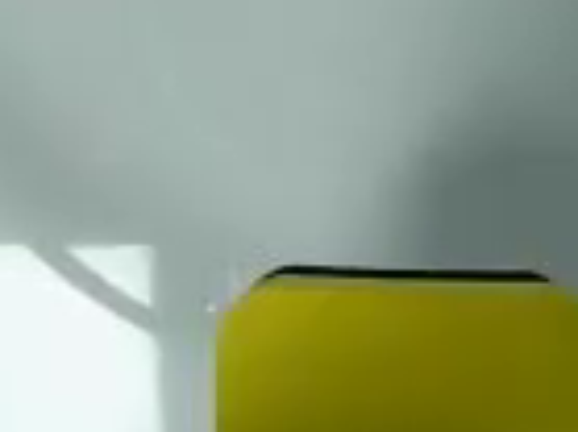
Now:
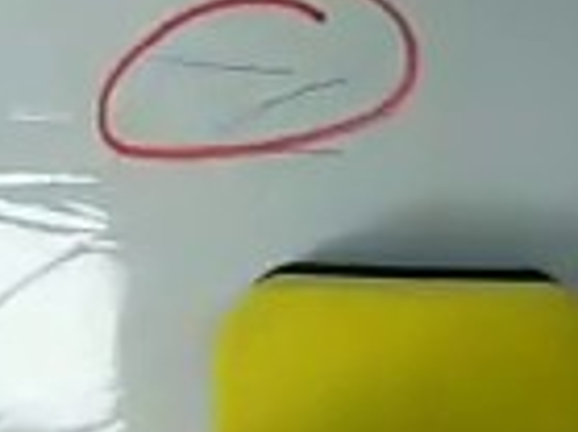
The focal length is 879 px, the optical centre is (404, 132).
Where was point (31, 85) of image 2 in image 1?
out of view
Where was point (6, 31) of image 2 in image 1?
out of view
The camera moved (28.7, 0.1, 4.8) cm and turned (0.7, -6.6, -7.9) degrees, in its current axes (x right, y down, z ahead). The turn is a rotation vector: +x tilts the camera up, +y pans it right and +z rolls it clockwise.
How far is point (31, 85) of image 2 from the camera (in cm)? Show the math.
Same point in image 1: out of view, so can't triangulate
Depth by eye: about 13.6 cm
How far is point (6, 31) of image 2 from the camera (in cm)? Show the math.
Same point in image 1: out of view, so can't triangulate
Depth by eye: about 13.6 cm
